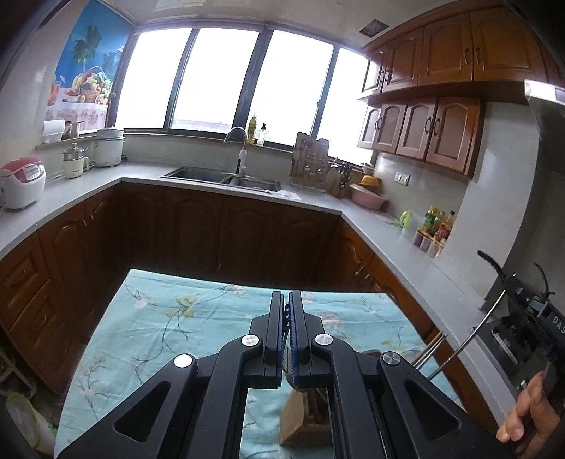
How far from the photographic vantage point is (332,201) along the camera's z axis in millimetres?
1511

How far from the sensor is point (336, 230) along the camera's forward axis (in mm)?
1363

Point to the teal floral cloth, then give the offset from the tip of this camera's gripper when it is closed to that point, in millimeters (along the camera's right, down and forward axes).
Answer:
(169, 317), offset (-242, 123, 256)

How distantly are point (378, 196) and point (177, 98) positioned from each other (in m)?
1.950

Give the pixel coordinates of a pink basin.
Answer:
(369, 198)

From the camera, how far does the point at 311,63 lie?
147.1 centimetres

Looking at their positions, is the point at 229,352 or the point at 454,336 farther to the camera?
the point at 454,336

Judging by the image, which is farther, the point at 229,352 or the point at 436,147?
the point at 436,147

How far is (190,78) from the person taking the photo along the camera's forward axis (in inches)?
54.88

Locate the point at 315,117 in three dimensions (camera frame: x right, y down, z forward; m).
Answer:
(0.265, -1.117, 1.711)

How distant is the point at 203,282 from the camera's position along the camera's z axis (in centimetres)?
51.6

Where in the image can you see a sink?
(226,178)

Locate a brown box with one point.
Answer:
[293, 420]

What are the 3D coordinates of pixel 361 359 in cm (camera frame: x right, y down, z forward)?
(2.9, 4.6, 7.2)

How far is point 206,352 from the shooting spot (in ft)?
1.133

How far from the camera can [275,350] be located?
7.7cm

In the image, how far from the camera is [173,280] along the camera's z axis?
0.488 m

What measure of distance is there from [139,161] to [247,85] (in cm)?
115.3

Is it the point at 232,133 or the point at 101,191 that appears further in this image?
the point at 232,133

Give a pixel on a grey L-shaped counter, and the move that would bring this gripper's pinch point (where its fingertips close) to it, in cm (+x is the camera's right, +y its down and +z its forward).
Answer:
(388, 240), offset (53.2, -3.9, 91.0)

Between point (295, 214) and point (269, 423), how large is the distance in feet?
3.761

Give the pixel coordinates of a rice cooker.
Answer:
(21, 184)

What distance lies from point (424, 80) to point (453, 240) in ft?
2.857
